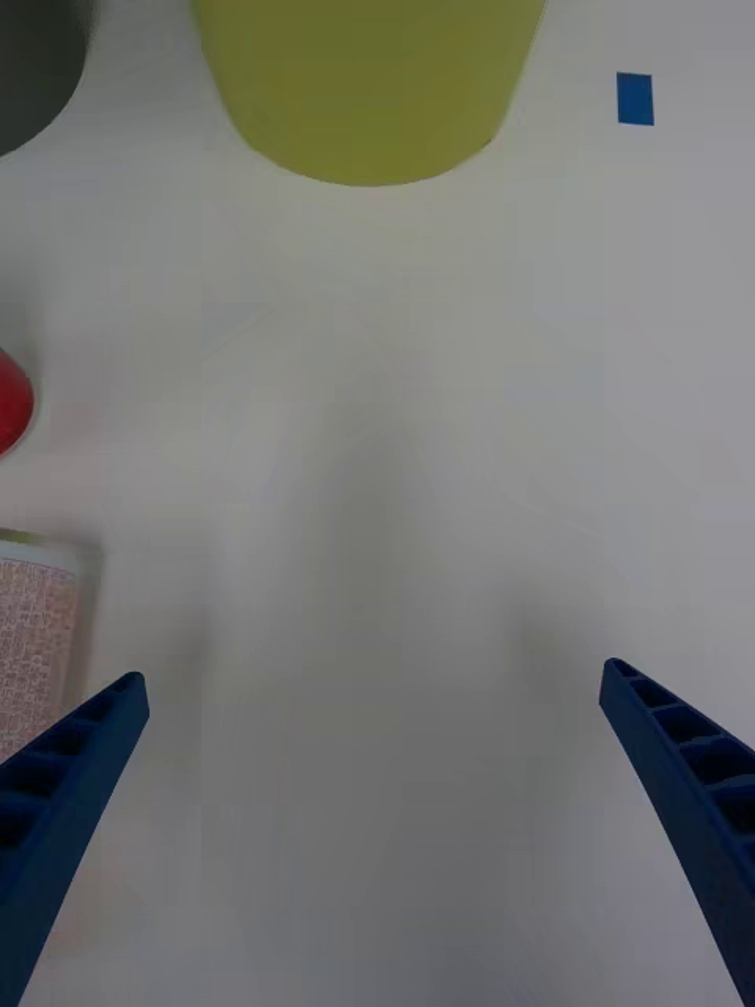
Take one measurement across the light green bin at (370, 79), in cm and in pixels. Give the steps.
Real span ≈ 14.2 cm
Opposite edges: (219, 92), (513, 92)
Apparent span = 513 - 219 = 294 px
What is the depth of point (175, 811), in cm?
21.0
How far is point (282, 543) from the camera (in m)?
0.242
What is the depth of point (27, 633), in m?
0.189
